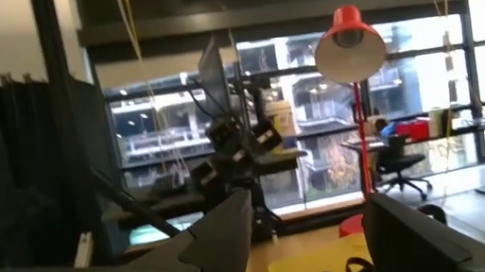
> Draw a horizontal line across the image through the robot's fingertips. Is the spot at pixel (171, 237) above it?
No.
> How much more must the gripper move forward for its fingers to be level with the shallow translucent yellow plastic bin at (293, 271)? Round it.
12 in.
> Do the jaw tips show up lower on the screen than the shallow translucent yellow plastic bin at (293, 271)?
No.
